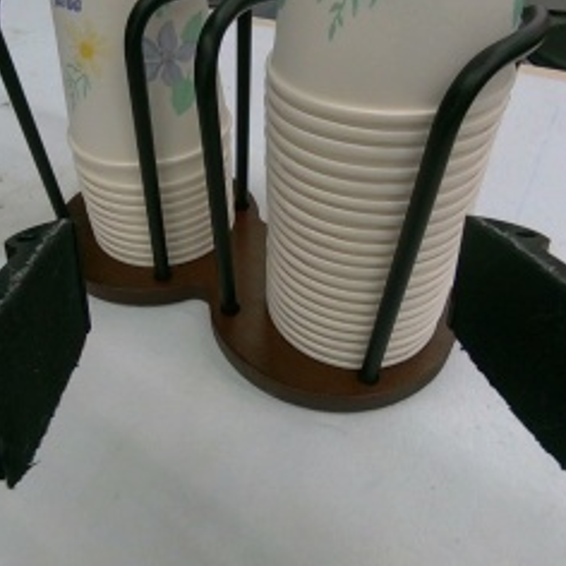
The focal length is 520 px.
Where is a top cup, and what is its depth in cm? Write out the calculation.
Position in the image: (375, 46)
Endpoints: (274, 51), (478, 51)
Size in pixels = 478 - 274 = 204 px
Physical size: about 5.3 cm
Distance from the camera = focal length * physical size / size in pixels = 520 * 5.3 / 204 = 13.5 cm
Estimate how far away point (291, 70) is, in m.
0.143
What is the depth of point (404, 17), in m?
0.119
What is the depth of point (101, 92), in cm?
19.4
